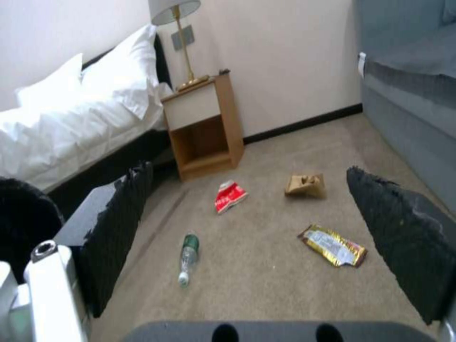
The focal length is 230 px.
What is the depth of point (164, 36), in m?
1.781
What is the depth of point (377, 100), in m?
1.142
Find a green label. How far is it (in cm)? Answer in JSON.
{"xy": [190, 241], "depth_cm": 83.4}
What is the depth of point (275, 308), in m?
0.578
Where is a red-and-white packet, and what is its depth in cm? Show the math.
Location: (232, 194)
Edge pixels: (214, 203), (240, 186)
Size in pixels = √((240 - 214)² + (203 - 186)²) = 31 px
Real size ≈ 14.3 cm
Distance = focal length × real size / size in pixels = 230 × 14.3 / 31 = 106.1 cm
